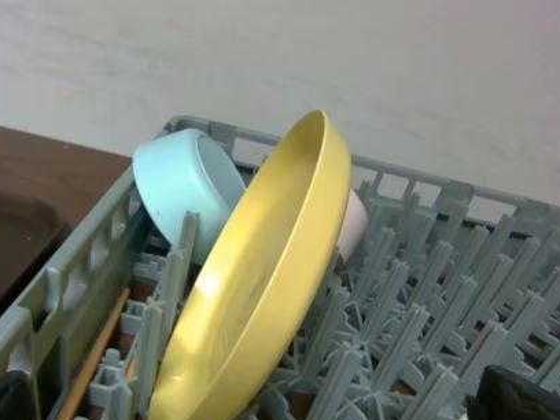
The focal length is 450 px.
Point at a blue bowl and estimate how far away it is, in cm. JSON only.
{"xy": [187, 177], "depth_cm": 32.2}
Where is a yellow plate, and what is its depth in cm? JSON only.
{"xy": [264, 301], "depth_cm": 15.1}
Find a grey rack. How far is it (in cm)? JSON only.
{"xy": [464, 293], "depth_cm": 35.3}
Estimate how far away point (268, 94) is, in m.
0.550
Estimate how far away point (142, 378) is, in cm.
25.1
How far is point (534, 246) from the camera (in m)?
0.501
